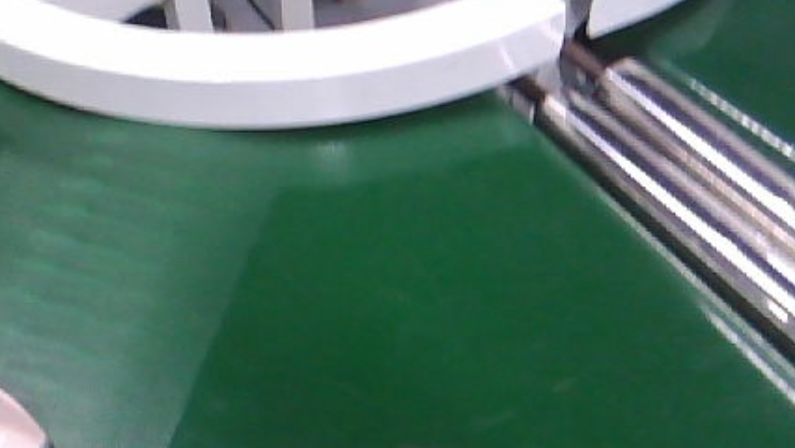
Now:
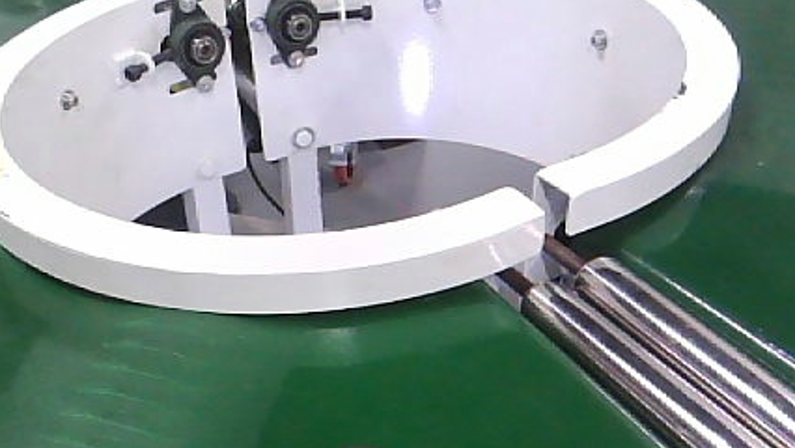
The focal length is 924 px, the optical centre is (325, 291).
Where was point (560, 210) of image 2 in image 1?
[583, 6]
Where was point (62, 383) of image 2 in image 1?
[29, 203]
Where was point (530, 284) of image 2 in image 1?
[545, 93]
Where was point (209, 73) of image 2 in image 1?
out of view
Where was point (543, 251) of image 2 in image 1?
[561, 55]
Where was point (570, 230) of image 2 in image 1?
[592, 30]
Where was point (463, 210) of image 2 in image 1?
[473, 6]
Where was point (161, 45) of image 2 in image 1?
out of view
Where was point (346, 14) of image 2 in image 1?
out of view
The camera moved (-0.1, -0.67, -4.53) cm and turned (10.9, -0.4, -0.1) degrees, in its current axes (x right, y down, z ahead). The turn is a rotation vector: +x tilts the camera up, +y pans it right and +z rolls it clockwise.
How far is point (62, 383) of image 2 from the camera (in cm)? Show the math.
In image 1: (29, 203)
Lens distortion: small
Without the rotation = (29, 203) rotated by (-10.9, 0.4, 0.1) degrees = (36, 379)
Shift in x = 36 - 62 = -26 px
Pixels from centre = 36 - 325 = -289 px
Depth = (focal length * move right - pixels from centre * move ahead) / shift = (924 * (-0.1) - (-289) * (-4.53)) / (-26) = (-92.4 - 1309.17) / (-26) = -1401.57 / (-26) = 53.9 cm
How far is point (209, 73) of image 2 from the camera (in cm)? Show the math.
In image 1: out of view, so can't triangulate
Depth ~ 99.2 cm
